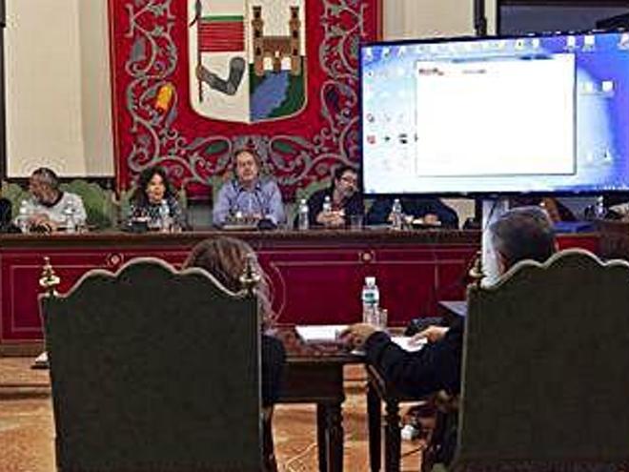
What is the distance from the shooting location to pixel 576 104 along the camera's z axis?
4698 mm

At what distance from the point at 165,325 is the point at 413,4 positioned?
20.7ft

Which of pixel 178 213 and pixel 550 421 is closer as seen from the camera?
pixel 550 421

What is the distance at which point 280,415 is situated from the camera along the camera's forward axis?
212 inches

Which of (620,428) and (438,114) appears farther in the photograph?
(438,114)

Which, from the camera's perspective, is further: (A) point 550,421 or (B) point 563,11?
(B) point 563,11

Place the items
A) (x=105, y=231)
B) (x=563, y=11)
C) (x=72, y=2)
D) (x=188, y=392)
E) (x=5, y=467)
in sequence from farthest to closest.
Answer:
(x=563, y=11), (x=72, y=2), (x=105, y=231), (x=5, y=467), (x=188, y=392)

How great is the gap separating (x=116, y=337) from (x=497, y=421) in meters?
0.98

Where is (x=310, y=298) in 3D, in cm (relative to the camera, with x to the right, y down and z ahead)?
(-3, 37, 692)

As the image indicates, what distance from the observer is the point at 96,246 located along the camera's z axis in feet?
22.3

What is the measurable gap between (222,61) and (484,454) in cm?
594

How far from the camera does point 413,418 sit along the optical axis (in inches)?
192

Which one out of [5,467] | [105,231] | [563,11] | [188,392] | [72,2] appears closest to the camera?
[188,392]

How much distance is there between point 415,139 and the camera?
4.93 metres

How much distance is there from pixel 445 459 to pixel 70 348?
3.46ft

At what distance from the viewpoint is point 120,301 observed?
2833 millimetres

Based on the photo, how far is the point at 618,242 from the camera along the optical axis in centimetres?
748

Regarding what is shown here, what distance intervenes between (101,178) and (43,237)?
1.91 meters

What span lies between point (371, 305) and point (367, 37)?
4.89m

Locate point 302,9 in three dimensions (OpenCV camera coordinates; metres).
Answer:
(-0.09, -1.66, 8.55)

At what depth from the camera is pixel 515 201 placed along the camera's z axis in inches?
201

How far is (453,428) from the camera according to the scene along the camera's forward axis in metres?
3.15

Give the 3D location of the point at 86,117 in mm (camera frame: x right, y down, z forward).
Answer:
(-1697, -879, 8668)
